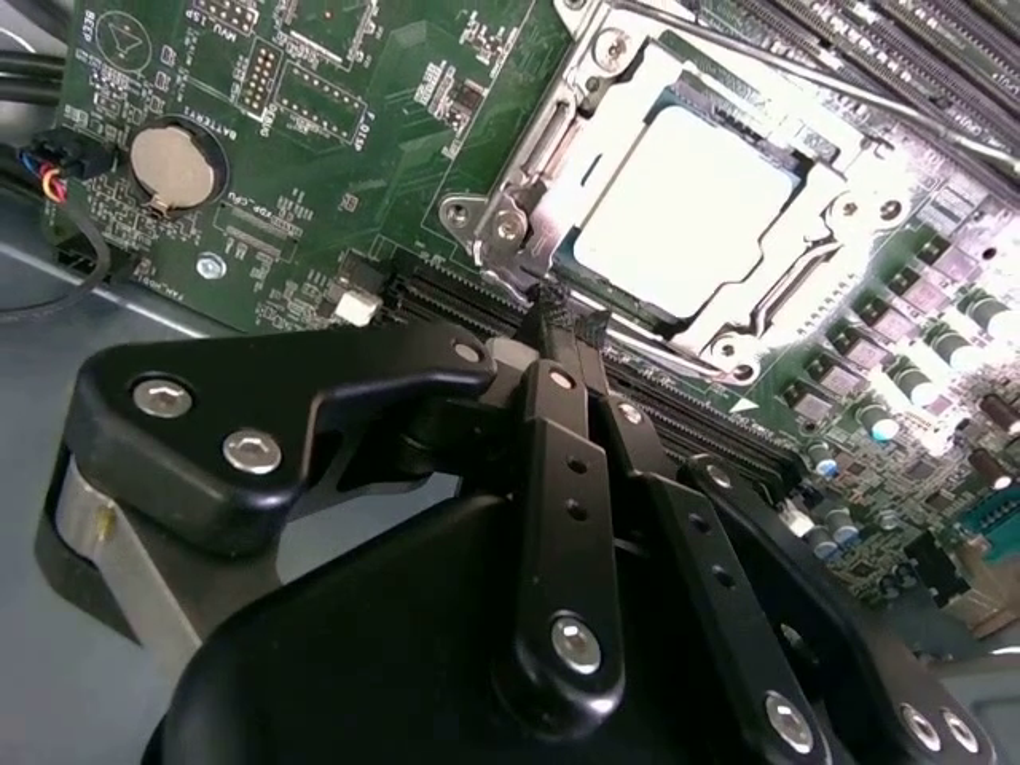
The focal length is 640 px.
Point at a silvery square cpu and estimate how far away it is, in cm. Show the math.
Location: (686, 206)
Endpoints: (636, 295), (738, 139)
Size in the image = √((738 - 636)² + (295 - 139)²) = 186 px
Physical size ≈ 4.3 cm
Distance = focal length × physical size / size in the image = 640 × 4.3 / 186 = 14.8 cm
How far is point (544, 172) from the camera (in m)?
0.150
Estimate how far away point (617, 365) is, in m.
0.184
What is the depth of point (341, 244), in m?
0.168
